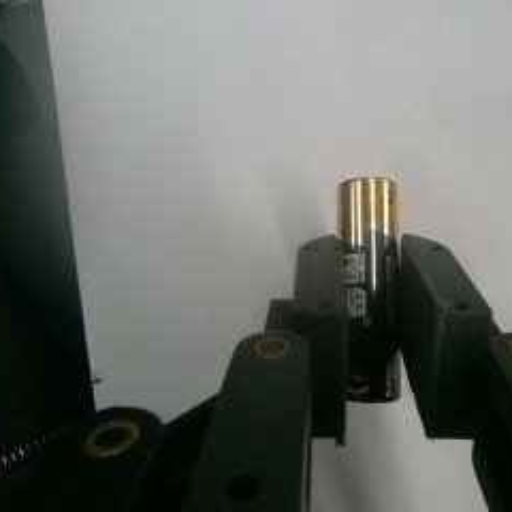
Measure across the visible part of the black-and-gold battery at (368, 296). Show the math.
Physical size ≈ 4.7 cm
Edges: (368, 178), (368, 402)
Size in the image = 402 - 178 = 224 px
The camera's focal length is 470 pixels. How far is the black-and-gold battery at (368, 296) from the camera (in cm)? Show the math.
Distance = focal length · physical size / size in the image = 470 · 4.7 / 224 = 9.9 cm
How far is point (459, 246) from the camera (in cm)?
15.2
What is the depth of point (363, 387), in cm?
9.7
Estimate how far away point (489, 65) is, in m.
0.171
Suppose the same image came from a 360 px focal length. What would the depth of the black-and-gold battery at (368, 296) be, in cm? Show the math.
Distance = focal length · physical size / size in the image = 360 · 4.7 / 224 = 7.6 cm
